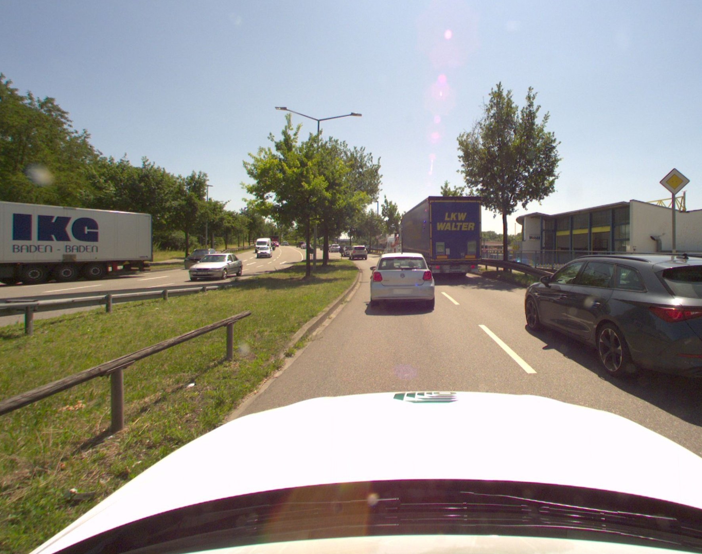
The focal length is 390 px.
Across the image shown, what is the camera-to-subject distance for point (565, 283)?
560 cm

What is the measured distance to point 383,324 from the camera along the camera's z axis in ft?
26.0

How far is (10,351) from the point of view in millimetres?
6839

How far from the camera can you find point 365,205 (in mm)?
20400

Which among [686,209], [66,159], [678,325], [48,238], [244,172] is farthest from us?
[66,159]

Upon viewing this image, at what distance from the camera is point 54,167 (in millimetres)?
36072

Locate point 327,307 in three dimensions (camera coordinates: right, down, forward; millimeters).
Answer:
(-481, 707, 9791)

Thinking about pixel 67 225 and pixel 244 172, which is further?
pixel 67 225

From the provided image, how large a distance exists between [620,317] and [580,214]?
37.1 m

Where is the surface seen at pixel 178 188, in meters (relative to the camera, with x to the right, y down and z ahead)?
(-16.14, -8.58, 40.36)

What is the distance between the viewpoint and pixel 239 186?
62.5ft

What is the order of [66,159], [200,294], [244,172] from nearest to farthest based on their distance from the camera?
[200,294] → [244,172] → [66,159]

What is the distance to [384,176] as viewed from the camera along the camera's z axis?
28945 mm

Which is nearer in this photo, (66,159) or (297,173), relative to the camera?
(297,173)

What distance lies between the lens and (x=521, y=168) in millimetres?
19704

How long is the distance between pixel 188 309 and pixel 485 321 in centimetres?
737

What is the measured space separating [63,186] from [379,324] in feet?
127

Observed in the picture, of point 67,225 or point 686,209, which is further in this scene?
point 686,209

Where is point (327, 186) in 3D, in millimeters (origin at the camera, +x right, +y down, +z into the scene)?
(-898, -3952, 17165)

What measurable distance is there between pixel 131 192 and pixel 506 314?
92.8 feet

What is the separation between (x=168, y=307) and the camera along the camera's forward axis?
10.9m

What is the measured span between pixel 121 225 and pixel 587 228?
122 ft

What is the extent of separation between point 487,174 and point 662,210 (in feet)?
62.5
